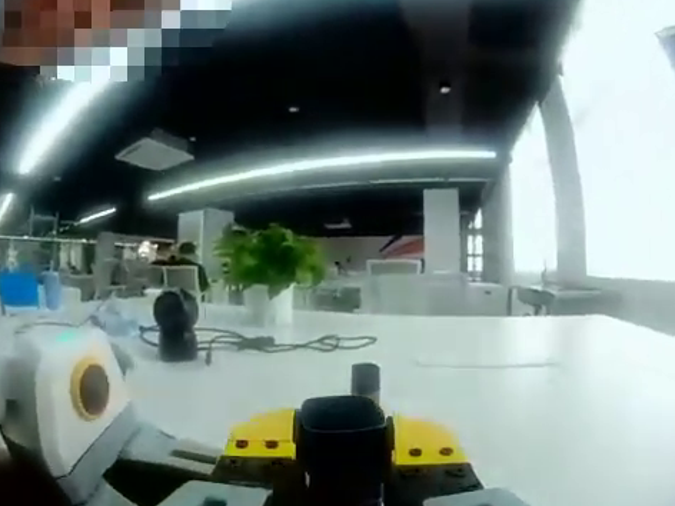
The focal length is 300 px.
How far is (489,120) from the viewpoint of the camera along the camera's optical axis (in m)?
3.04

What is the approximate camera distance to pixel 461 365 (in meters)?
0.51

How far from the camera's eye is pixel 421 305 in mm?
1369

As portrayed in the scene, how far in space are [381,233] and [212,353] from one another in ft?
14.88

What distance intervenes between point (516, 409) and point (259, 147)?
4028 mm

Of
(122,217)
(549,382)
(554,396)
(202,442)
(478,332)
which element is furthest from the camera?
(122,217)

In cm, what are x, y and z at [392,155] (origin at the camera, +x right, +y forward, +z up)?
(70.6, 378.5, 129.1)

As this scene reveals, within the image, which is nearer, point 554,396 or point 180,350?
point 554,396

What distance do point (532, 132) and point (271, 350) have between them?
11.548 feet

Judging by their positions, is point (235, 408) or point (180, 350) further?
point (180, 350)

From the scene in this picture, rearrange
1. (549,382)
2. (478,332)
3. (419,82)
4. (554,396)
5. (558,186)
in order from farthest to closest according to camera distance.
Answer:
(419,82), (558,186), (478,332), (549,382), (554,396)

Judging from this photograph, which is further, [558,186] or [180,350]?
[558,186]

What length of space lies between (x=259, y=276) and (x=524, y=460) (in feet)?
2.60

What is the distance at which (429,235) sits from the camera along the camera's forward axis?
15.517 feet

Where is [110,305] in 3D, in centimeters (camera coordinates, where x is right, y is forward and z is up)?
(-59.6, 62.2, -12.4)

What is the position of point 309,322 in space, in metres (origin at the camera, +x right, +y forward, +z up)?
(-0.097, 1.019, -0.237)

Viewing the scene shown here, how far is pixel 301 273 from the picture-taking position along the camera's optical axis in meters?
0.89

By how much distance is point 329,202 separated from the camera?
16.607ft

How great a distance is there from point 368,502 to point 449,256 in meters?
4.83

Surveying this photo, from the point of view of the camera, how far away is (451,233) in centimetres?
463.5

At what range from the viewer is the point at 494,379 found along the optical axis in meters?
0.41

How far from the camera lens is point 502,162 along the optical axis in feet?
12.84

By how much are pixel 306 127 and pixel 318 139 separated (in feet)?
0.99
